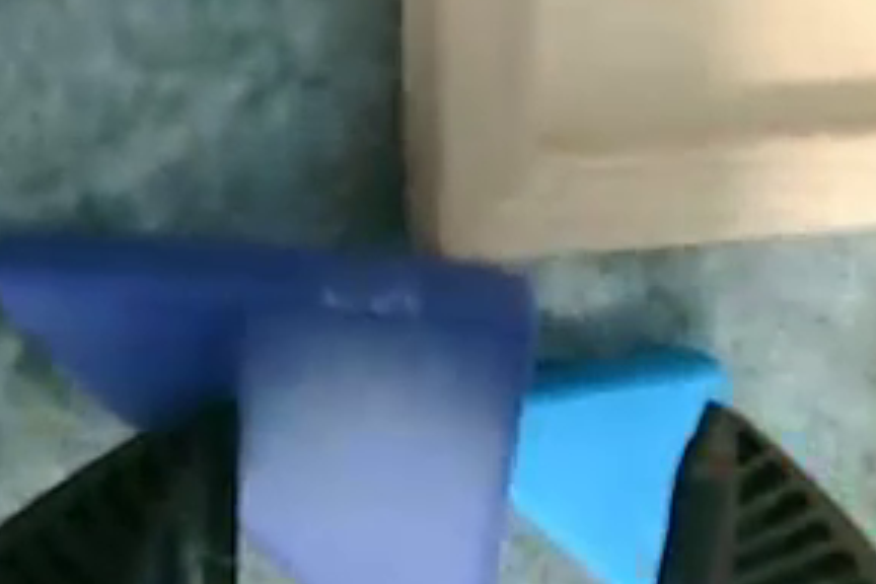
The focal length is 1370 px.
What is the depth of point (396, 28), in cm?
12.9
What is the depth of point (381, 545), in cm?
12.6
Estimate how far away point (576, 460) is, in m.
0.14
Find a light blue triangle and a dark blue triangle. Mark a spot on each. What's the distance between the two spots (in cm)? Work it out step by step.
Light blue triangle: pixel (597, 448), depth ~ 13.5 cm
Dark blue triangle: pixel (330, 372), depth ~ 11.8 cm
Gap across the image ~ 2.8 cm
Depth gap = 13.5 - 11.8 = 1.7 cm
Total distance = sqrt(gap across the image**2 + depth gap**2) = sqrt(2.8**2 + 1.7**2) = 3.3 cm
